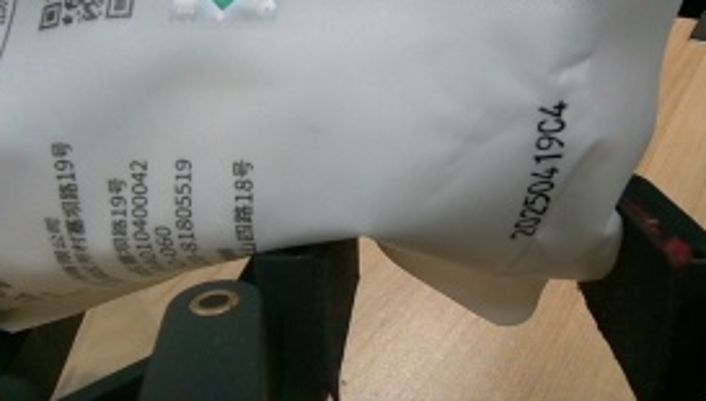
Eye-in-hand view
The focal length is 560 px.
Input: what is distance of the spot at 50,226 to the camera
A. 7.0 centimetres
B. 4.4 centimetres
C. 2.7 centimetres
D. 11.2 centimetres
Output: A
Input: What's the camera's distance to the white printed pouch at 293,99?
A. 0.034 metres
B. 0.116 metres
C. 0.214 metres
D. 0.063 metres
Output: D
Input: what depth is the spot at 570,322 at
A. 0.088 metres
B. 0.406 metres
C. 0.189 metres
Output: C
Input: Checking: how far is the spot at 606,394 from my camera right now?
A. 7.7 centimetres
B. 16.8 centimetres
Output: B
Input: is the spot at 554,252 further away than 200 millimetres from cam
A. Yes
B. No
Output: B
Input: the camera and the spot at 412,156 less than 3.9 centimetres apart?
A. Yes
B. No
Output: B
